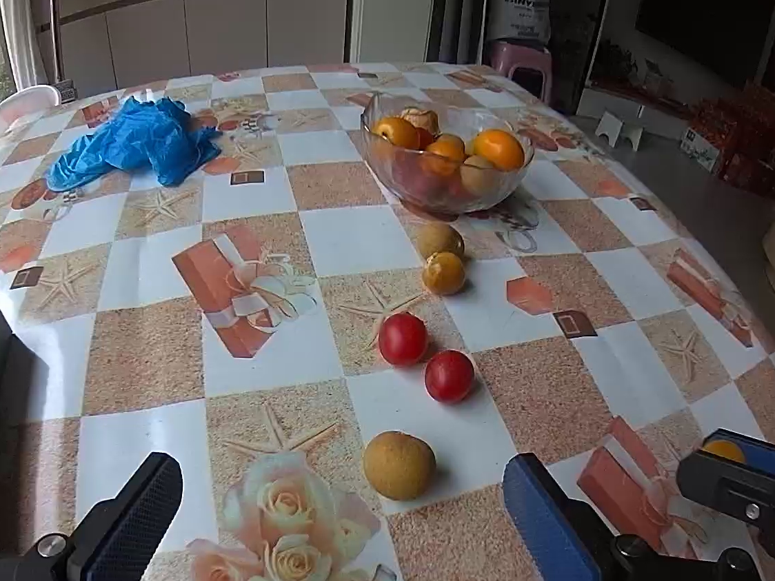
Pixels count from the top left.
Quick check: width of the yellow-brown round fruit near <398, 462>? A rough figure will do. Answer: 27 mm.
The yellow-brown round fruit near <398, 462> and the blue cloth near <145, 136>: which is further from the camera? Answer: The blue cloth.
